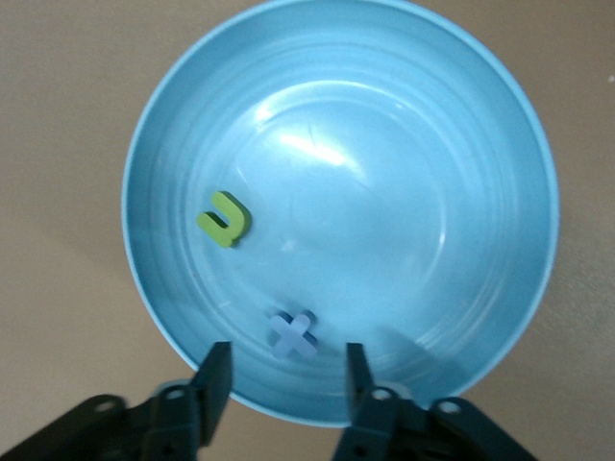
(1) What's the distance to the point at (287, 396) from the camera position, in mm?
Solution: 194 millimetres.
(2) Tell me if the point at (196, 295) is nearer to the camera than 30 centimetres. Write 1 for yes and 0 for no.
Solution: 1
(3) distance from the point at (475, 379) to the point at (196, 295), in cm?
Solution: 14.4 centimetres.
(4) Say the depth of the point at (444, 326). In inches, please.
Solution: 7.1 inches.
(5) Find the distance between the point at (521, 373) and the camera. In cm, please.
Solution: 18.9 centimetres.
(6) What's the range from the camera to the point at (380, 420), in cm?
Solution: 10.0 centimetres.
